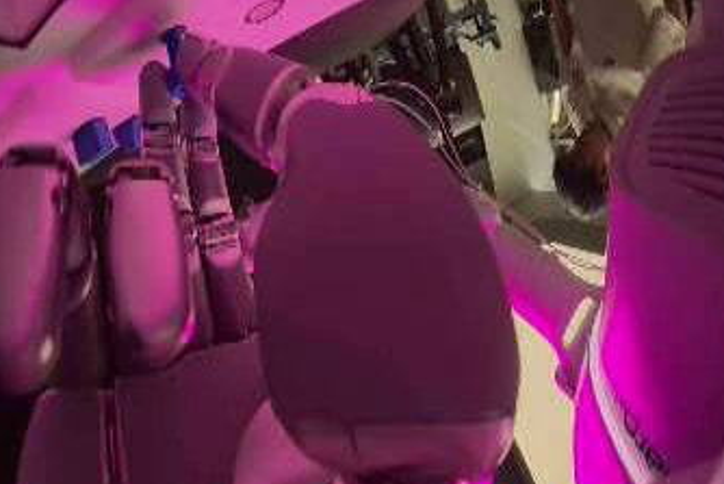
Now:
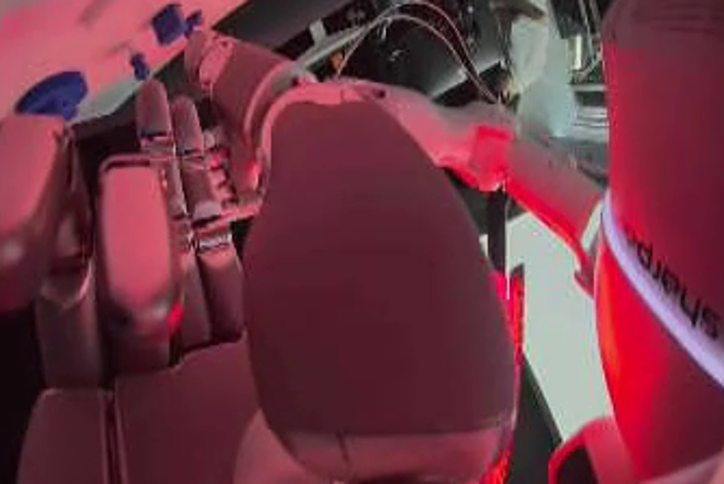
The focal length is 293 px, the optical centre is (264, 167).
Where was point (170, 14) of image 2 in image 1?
[88, 131]
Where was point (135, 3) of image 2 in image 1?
[44, 124]
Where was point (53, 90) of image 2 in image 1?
out of view
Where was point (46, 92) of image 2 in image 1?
out of view
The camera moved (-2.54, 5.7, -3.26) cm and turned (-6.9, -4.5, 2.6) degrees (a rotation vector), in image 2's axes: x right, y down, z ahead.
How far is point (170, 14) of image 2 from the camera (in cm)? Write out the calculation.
In image 1: (88, 131)
Lens distortion: too large to triangulate
Depth by eye ≈ 19.5 cm
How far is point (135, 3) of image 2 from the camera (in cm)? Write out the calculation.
In image 1: (44, 124)
Lens distortion: too large to triangulate
Depth by eye ≈ 17.2 cm
